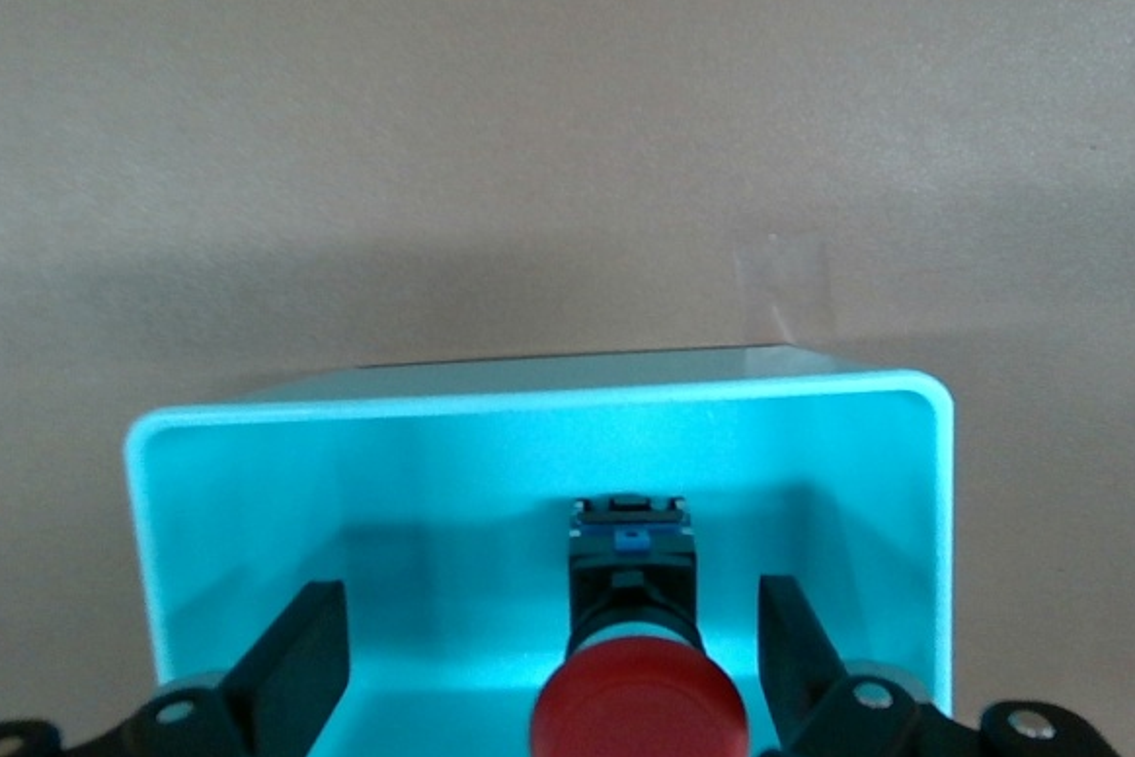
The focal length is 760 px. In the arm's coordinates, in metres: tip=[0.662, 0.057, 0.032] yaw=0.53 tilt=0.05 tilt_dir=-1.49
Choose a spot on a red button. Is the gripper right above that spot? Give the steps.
Red button: pixel (640, 707)
Going straight down, the gripper lands at: (559, 576)
Error right in the picture ≈ 0.018 m
Error up in the picture ≈ -0.006 m
Picture right, in the arm's axes = (cos(yaw), sin(yaw)) = (cos(0.53), sin(0.53)) = (0.863, 0.506)
Picture up, in the arm's axes = (-sin(yaw), cos(yaw)) = (-0.506, 0.863)
Move = error right * picture right + error up * picture up = 0.018 * (0.863, 0.506) + (-0.006) * (-0.506, 0.863) = (0.019, 0.004) m
Target = tip + move = (0.662, 0.057) + (0.019, 0.004) = (0.681, 0.061) m
Length of the move = sqrt(0.019^2 + 0.004^2) = 0.019 m
Lined up (within 0.02 m)? 0.019 < 0.02, so yes
